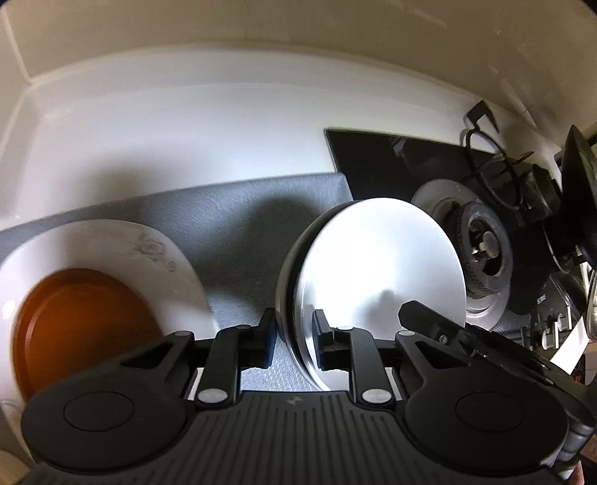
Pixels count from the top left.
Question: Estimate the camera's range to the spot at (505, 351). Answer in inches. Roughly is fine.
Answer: 4 inches.

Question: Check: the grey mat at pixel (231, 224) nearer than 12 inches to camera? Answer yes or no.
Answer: Yes.

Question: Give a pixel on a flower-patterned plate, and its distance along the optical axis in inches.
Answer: (112, 243), 7 inches

